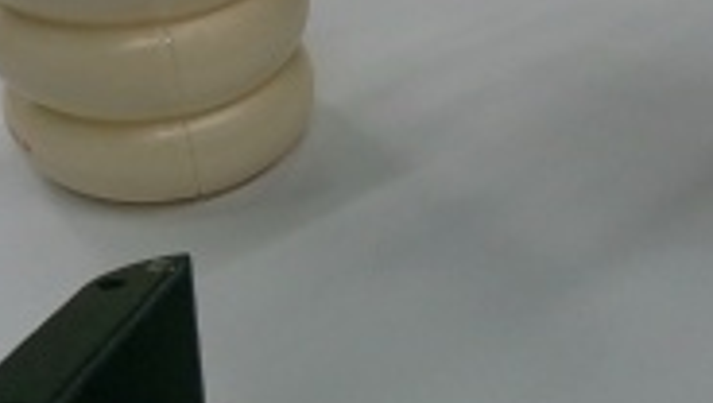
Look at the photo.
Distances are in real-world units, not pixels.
- So how far is the spot at 594,191 from the spot at 296,9?
- Straight line: 0.116 m.
- quick q: the spot at 664,32 farther from cam than the spot at 296,9? Write 1 for yes and 0 for no.
- 1
- I need to know which of the spot at 44,83 and the spot at 711,176 is farther from the camera.
- The farther one is the spot at 711,176.
- How far into the scene is the spot at 594,191, counting from the camera?
- The depth is 0.284 m.
- How much distance separates the camera from the spot at 676,234?
- Its depth is about 0.267 m.
